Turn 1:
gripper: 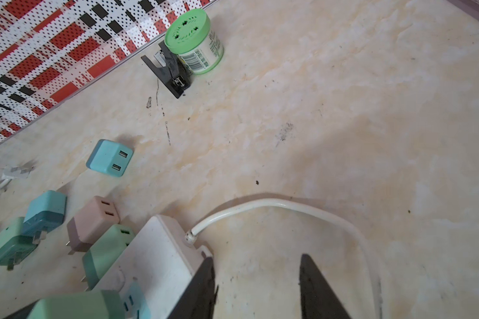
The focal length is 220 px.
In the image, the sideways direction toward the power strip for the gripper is left.
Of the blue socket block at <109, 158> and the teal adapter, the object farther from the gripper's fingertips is the blue socket block.
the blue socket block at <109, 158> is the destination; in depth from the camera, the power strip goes farther
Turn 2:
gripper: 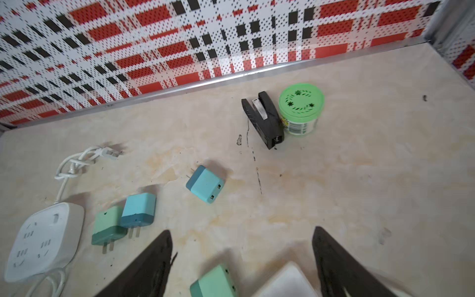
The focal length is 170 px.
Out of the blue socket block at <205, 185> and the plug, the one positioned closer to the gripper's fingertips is the plug.
